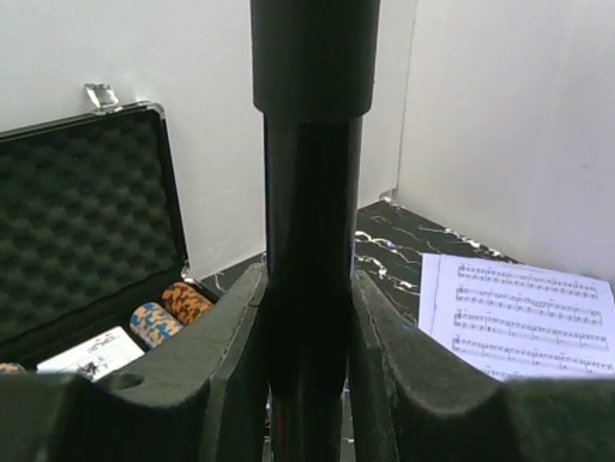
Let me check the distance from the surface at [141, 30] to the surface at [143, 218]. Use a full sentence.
The surface at [141, 30] and the surface at [143, 218] sit about 197 millimetres from each other.
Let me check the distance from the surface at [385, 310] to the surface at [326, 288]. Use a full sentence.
The surface at [385, 310] and the surface at [326, 288] sit about 13 millimetres from each other.
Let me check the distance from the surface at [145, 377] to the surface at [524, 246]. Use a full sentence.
The surface at [145, 377] and the surface at [524, 246] sit about 777 millimetres from each other.
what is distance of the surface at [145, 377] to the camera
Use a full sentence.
The estimated depth of the surface at [145, 377] from the camera is 75 millimetres.
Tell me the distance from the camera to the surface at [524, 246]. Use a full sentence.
From where the picture was taken, the surface at [524, 246] is about 779 millimetres away.
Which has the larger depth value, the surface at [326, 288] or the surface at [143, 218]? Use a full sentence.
Between the surface at [326, 288] and the surface at [143, 218], the one lying at greater depth is the surface at [143, 218].
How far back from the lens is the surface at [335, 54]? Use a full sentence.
The surface at [335, 54] is at a depth of 89 millimetres.
